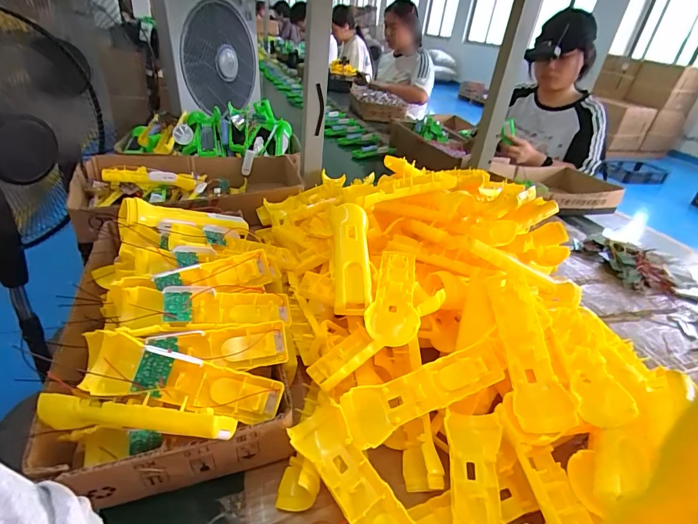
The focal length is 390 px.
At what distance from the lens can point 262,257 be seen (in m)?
0.478

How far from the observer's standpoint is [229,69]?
1.217 meters

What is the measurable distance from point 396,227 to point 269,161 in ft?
1.555

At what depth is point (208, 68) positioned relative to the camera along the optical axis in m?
1.136

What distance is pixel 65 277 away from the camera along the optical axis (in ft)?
2.904

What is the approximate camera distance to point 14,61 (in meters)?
0.752

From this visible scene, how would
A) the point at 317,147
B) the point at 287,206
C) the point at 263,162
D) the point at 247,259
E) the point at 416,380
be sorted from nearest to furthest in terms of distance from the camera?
the point at 416,380 → the point at 247,259 → the point at 287,206 → the point at 317,147 → the point at 263,162

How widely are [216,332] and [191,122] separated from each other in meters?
0.754

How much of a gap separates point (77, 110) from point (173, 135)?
0.187 meters

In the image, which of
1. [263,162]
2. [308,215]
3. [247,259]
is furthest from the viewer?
[263,162]

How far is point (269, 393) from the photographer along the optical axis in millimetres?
368

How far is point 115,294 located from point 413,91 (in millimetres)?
2058

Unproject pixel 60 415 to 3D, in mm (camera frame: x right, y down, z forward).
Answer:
(-240, 128, 326)

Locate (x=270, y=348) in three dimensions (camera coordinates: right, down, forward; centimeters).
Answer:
(-7.8, 8.7, 39.0)

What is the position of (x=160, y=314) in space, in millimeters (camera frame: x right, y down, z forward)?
(-179, 50, 373)

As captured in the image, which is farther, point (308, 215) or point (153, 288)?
point (308, 215)

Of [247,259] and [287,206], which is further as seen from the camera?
[287,206]

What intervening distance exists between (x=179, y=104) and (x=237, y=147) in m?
0.323

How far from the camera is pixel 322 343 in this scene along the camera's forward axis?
1.424 feet

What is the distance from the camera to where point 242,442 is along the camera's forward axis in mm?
345

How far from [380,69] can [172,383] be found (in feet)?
7.989

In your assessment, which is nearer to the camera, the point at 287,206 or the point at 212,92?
the point at 287,206

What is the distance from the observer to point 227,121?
3.203ft
